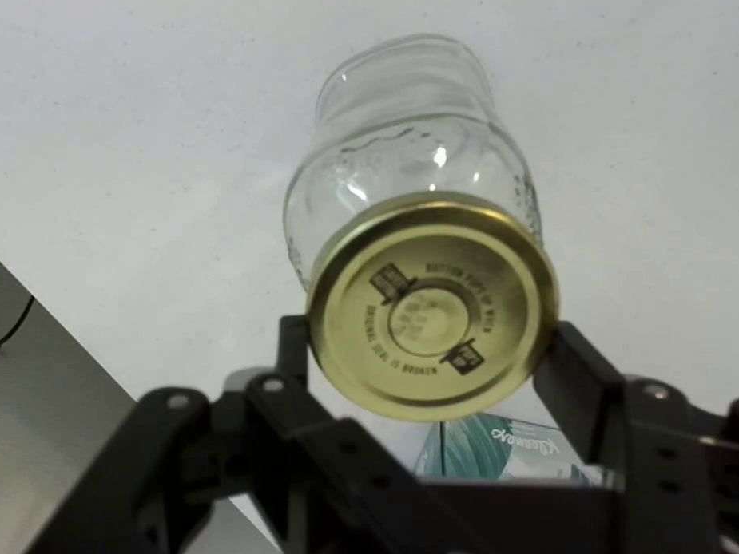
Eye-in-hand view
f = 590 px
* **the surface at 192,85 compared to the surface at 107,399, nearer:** The surface at 192,85.
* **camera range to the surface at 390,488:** 85 millimetres.
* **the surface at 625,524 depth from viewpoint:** 82 millimetres.
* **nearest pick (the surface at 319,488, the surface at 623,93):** The surface at 319,488.
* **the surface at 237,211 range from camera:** 341 millimetres.
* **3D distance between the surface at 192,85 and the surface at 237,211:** 76 millimetres.
